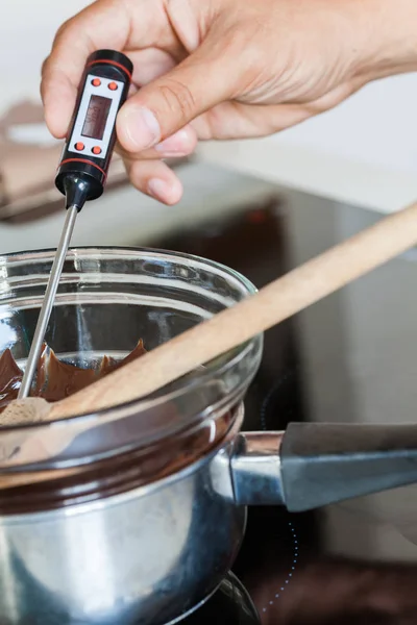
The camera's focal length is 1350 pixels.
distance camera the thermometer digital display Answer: 71.9 centimetres
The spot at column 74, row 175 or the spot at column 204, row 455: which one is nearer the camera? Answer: the spot at column 204, row 455
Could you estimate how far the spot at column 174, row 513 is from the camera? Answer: 54.6 centimetres
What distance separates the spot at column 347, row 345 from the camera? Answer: 78.4 centimetres
